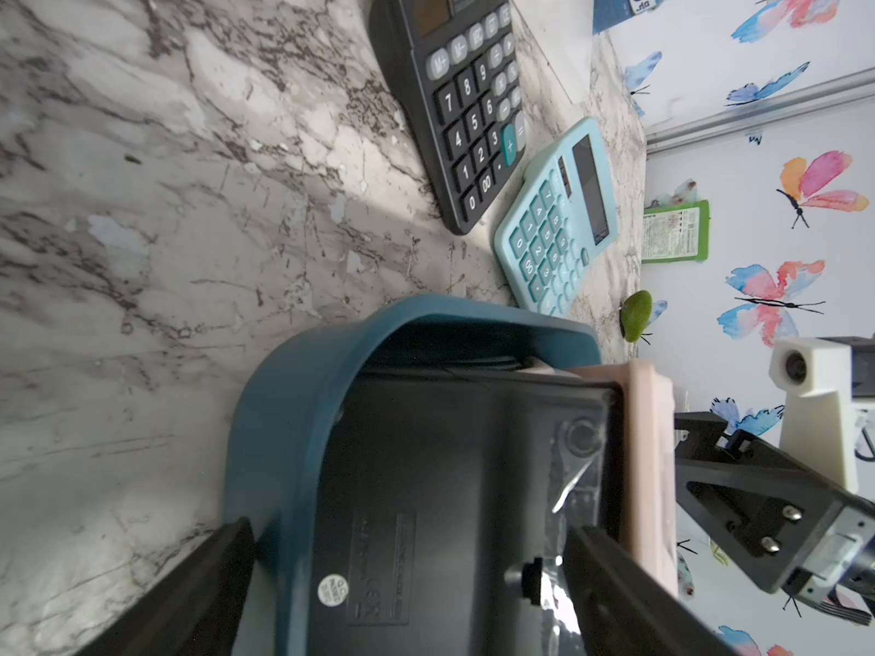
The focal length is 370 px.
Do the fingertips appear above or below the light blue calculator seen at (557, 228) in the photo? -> Below
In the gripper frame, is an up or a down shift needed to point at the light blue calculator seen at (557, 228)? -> Up
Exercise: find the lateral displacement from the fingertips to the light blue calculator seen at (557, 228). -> Right 4.7 in
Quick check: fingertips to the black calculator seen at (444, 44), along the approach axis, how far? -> 6.1 in
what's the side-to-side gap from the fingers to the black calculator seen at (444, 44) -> Right 0.7 in
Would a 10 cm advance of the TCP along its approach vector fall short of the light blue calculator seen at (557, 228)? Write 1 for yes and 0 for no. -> 1
